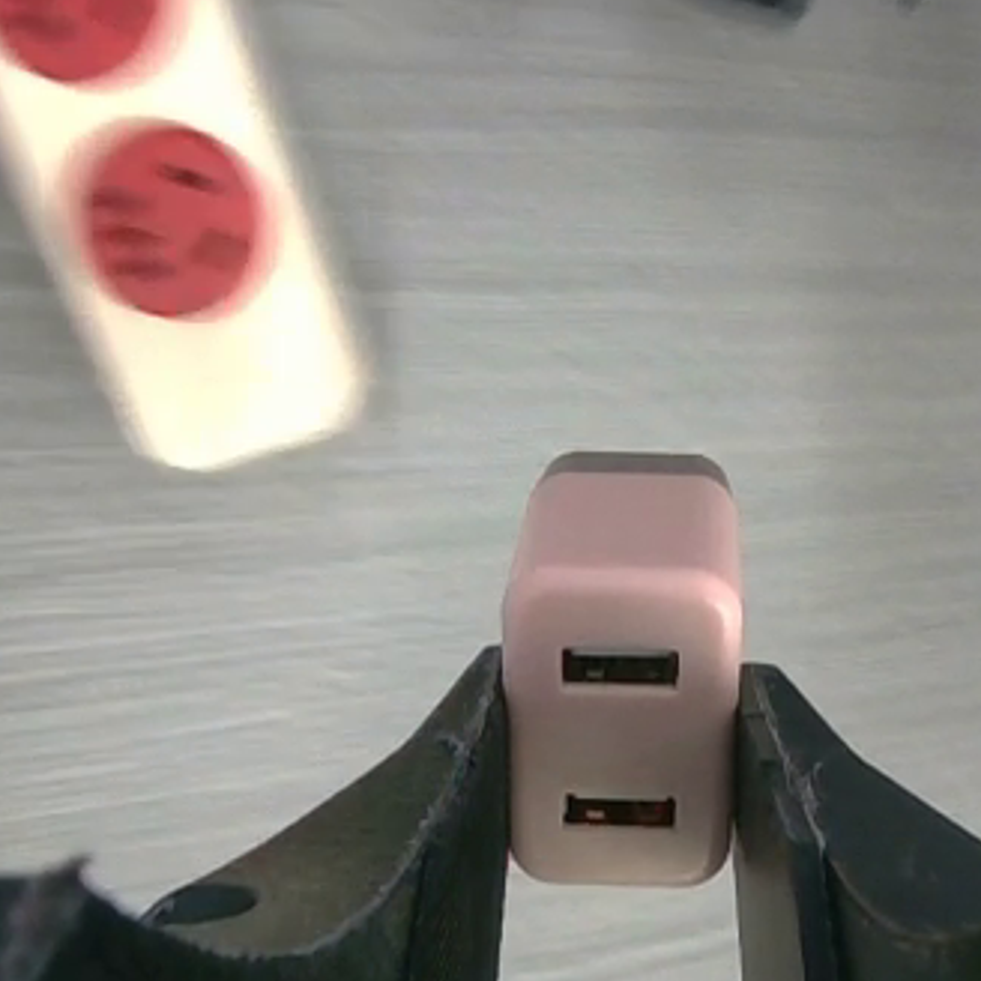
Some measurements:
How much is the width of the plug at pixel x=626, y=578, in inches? The plug at pixel x=626, y=578: about 1.0 inches.
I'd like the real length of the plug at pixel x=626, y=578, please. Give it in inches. It's 2.1 inches long.
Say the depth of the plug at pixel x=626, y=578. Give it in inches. 5.0 inches.
